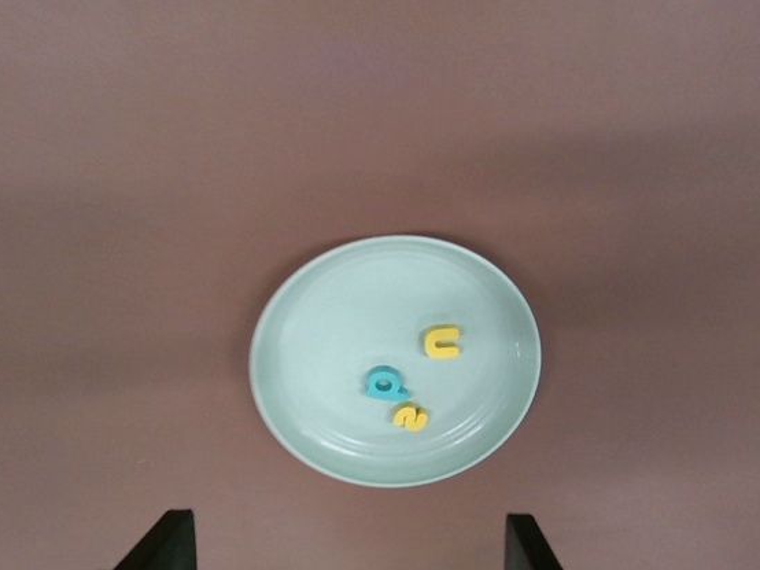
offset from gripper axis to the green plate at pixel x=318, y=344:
left: 3.7 centimetres, then up: 2.6 centimetres
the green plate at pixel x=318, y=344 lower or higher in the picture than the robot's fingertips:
higher
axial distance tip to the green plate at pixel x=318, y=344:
21.5 centimetres
